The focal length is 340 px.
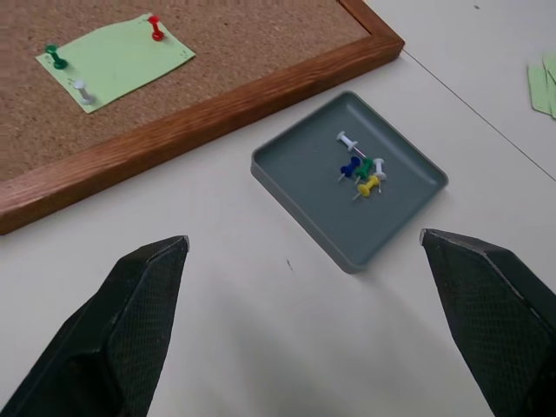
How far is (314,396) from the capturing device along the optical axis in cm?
16.3

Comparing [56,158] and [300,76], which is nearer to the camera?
[56,158]

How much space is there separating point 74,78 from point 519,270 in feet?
0.761

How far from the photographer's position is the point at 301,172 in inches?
8.23

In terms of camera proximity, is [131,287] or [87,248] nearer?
[131,287]

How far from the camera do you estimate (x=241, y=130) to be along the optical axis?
8.58 inches

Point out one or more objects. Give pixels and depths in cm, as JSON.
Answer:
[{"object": "tray", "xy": [347, 182], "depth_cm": 21.2}, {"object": "green pin", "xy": [55, 56], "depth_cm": 19.7}, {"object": "white pin", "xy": [83, 92], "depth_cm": 19.1}, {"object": "red pin", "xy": [155, 27], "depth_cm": 21.7}, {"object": "green note", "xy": [116, 56], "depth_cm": 21.1}]

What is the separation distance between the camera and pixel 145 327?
0.232 ft

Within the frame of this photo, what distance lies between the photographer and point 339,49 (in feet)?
0.802

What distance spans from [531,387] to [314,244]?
0.138 meters

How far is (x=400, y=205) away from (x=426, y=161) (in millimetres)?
38

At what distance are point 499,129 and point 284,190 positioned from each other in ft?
0.599

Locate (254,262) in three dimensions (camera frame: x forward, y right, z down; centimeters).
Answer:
(18.6, -1.1, 2.9)

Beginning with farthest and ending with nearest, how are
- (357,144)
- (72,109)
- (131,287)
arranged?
(357,144), (72,109), (131,287)

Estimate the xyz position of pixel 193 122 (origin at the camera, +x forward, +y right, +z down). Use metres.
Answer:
(0.199, -0.047, -0.050)

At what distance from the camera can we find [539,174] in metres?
0.246

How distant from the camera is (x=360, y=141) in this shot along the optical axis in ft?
0.742

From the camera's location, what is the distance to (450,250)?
0.287 ft
